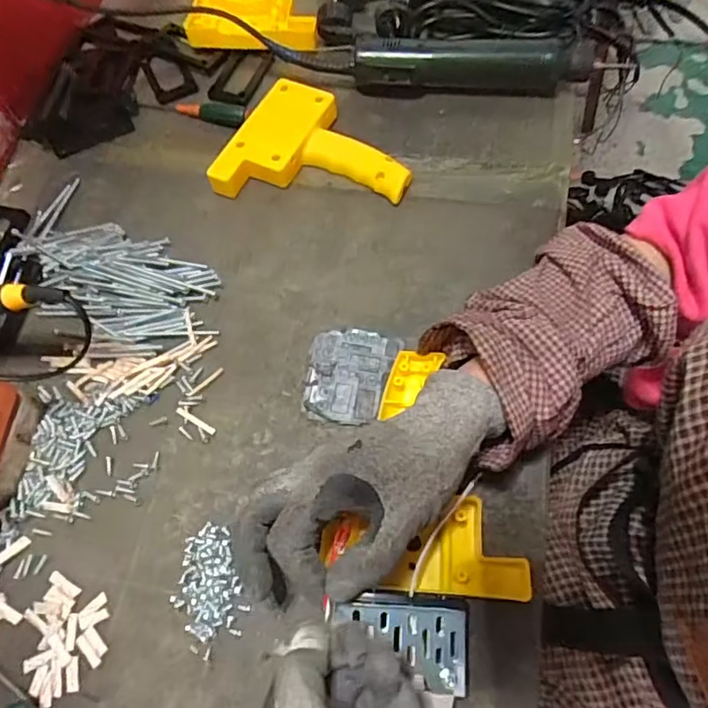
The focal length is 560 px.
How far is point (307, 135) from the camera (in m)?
0.479
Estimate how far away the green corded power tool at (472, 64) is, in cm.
51.1
